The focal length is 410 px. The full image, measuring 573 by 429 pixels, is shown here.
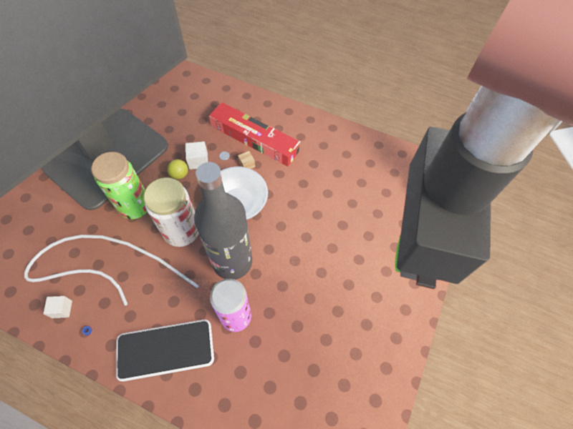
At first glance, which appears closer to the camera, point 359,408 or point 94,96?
point 359,408

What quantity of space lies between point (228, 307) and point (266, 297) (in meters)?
0.154

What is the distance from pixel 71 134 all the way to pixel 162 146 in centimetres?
17.7

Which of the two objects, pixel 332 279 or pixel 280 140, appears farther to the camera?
pixel 280 140

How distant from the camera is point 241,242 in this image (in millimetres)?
624

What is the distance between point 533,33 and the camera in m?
0.185

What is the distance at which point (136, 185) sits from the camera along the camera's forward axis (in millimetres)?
730

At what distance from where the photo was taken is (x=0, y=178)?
0.687 meters

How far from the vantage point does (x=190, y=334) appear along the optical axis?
69.2cm

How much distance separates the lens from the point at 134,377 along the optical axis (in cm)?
65.9

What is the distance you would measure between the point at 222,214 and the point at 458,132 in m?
0.355

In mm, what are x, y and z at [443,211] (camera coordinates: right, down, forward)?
(120, -2, 311)

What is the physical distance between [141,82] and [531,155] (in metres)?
0.744

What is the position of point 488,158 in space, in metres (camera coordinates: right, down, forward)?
(0.126, -0.035, 0.254)

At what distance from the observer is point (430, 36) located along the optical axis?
1.945 metres

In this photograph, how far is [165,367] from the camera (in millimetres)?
667

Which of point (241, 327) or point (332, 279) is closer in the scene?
point (241, 327)
